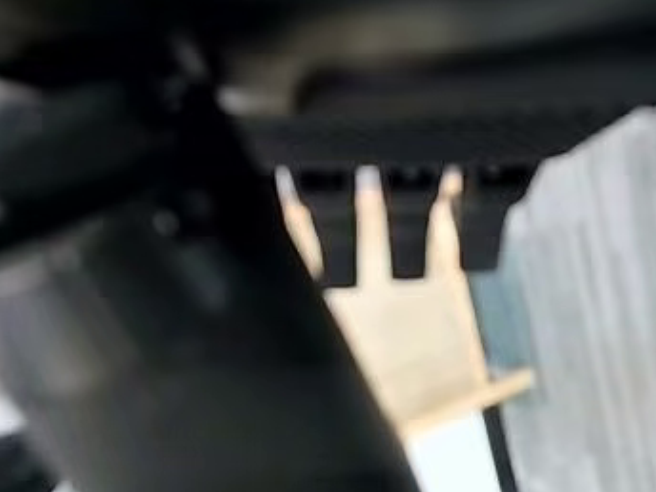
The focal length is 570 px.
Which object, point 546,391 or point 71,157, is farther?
point 546,391

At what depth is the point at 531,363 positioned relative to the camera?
0.998m

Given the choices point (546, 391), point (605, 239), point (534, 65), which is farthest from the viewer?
point (546, 391)

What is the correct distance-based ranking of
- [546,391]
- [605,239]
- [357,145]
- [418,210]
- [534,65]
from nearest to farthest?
[534,65] → [357,145] → [418,210] → [605,239] → [546,391]

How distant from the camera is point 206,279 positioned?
2.84 inches

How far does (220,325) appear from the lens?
0.073 m

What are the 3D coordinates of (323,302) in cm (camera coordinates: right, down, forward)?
(-0.1, 0.8, 8.3)

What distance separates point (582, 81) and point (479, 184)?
0.070 m

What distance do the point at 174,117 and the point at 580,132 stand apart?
1.96 inches

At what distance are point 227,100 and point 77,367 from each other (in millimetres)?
36

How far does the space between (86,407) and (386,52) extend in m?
0.054

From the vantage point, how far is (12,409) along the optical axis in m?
0.078

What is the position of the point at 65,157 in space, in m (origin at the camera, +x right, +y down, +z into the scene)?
(-0.029, -0.010, 0.070)

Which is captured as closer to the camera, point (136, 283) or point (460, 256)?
point (136, 283)

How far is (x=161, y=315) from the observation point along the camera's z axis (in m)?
0.071

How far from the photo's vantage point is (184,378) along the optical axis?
7.2 cm

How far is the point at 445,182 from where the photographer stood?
0.145 metres

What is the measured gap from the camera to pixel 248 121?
0.071 metres

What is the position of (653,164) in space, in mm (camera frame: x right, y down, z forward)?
(463, -117, 777)

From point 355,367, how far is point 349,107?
0.129 ft

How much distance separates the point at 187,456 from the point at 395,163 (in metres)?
0.048

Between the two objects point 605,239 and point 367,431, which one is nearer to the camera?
point 367,431

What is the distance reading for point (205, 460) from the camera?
0.245ft
